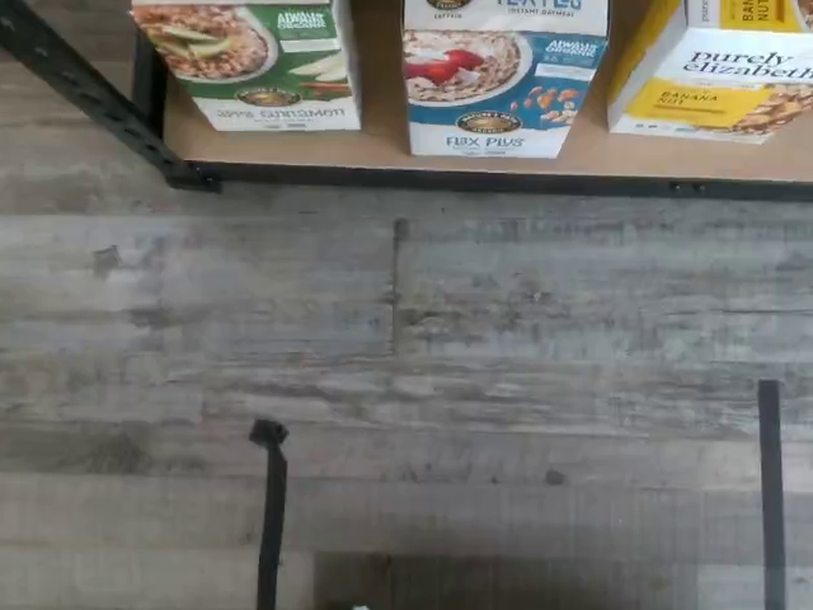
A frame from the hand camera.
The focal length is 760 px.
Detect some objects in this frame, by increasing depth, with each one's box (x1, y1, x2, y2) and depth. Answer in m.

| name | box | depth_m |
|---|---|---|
| blue oatmeal box | [403, 0, 607, 158] | 0.514 |
| yellow white cereal box | [608, 0, 813, 144] | 0.515 |
| green oatmeal box | [132, 0, 361, 131] | 0.530 |
| shelf with black frame | [0, 0, 813, 201] | 0.667 |
| black tape strip | [758, 380, 786, 610] | 0.711 |

